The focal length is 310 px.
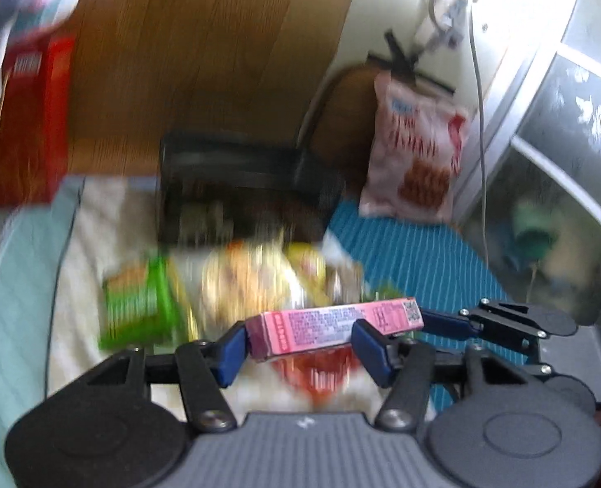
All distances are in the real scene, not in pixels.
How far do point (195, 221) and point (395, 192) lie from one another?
0.330m

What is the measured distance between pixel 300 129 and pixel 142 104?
253 millimetres

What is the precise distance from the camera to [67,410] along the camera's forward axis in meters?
0.050

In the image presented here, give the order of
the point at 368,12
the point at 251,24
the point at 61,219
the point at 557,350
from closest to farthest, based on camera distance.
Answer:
the point at 557,350, the point at 61,219, the point at 251,24, the point at 368,12

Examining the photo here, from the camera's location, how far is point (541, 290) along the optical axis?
1.714 feet

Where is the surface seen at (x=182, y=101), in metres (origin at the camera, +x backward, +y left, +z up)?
(-0.371, 0.164, 0.199)

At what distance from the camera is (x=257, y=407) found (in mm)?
199

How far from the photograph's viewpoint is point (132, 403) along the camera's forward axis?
0.059 metres

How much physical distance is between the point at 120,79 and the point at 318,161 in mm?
298

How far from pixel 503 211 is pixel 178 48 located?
0.721m

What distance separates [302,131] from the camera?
483 mm

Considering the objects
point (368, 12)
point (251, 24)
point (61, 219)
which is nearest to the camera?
point (61, 219)

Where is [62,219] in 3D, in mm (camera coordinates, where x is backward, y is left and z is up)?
(-278, 279, 32)

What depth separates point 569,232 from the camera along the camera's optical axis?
0.463 metres

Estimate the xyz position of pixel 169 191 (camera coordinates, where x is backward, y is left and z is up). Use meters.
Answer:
(-0.258, 0.119, 0.049)

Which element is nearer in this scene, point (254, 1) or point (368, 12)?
point (254, 1)

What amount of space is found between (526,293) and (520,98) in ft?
1.466

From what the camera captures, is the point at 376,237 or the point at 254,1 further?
the point at 376,237

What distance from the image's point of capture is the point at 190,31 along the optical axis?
0.304m

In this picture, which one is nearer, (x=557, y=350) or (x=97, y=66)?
(x=557, y=350)

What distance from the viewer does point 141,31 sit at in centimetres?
27.8

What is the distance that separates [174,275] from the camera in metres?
0.254

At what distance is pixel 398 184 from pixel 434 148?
92 mm
